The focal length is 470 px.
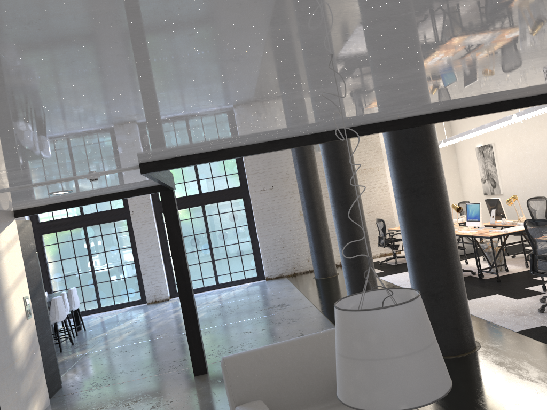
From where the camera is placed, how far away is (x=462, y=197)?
12.6m

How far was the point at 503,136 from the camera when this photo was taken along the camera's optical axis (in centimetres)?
1041

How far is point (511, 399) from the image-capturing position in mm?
3580

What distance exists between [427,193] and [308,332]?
279 cm

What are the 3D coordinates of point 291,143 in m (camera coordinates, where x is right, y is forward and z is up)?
(0.14, 3.78, 0.55)

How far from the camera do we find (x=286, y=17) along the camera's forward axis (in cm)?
138

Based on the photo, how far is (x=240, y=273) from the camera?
1236 cm

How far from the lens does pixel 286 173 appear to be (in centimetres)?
1219

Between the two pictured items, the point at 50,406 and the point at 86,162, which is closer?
the point at 86,162

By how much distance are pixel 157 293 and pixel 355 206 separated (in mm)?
6265

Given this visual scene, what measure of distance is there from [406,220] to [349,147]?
3236 mm

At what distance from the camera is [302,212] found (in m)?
12.2

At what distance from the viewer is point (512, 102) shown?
396 cm

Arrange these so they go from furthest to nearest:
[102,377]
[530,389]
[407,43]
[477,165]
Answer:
[477,165], [102,377], [530,389], [407,43]

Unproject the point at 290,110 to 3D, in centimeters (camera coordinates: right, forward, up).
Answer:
(10, 272, 58)

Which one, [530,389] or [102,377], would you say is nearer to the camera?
[530,389]

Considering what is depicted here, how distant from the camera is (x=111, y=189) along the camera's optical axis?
512 cm

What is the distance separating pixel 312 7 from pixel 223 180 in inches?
437

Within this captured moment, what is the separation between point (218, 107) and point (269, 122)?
2.26 feet

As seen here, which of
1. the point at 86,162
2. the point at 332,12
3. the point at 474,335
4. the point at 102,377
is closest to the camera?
the point at 332,12

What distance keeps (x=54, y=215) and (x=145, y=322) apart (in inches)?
173

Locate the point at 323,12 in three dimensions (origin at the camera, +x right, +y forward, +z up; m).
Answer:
(0.15, 1.39, 0.59)
